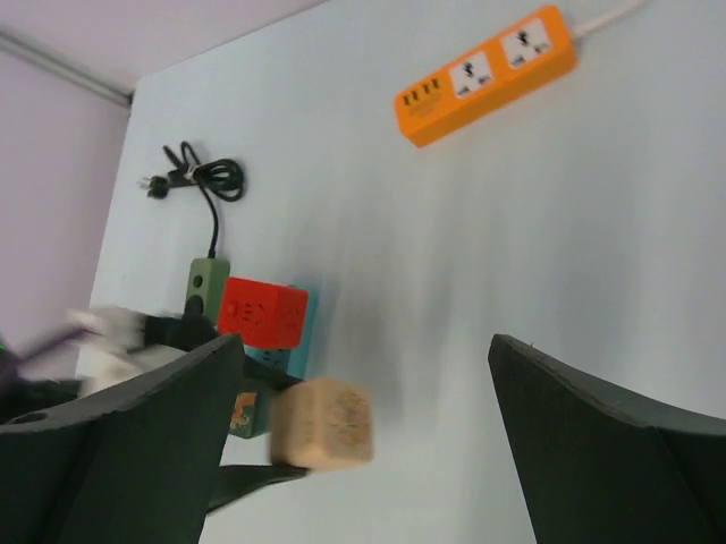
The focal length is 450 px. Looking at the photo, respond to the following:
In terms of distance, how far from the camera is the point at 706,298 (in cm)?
26.7

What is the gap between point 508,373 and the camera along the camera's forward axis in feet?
0.420

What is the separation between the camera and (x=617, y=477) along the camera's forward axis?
0.076 metres

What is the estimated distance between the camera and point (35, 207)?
30.31 inches

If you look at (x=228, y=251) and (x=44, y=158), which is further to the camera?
(x=44, y=158)

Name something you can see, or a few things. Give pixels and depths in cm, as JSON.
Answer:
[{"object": "plug", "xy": [153, 185], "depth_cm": 64.5}]

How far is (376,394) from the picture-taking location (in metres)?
0.408

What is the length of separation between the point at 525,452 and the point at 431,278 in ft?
0.893

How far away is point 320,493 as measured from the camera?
43.8 centimetres

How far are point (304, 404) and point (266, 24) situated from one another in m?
0.499

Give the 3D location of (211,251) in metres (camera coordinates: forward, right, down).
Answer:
(0.555, -0.196, -0.031)

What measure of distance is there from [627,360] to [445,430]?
14.8 centimetres

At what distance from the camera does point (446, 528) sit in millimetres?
355

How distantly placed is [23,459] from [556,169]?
342 millimetres

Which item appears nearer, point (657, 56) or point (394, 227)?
point (657, 56)

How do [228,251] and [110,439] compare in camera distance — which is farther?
[228,251]

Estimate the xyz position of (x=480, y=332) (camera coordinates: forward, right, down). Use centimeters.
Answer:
(35.2, 8.9, 4.5)

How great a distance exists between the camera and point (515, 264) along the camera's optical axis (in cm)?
34.0
